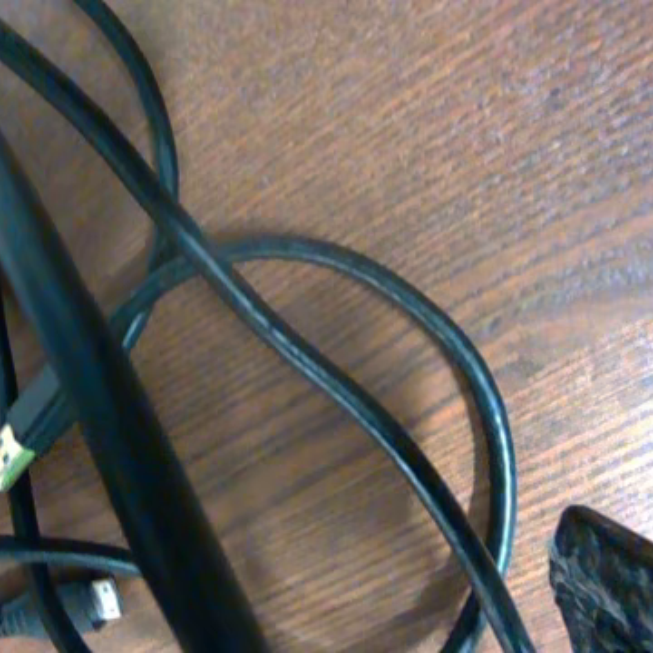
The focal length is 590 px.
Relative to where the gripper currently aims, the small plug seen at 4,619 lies 0.078 m to the left and 0.078 m down.
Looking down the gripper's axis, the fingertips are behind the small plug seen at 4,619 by 0.047 m.
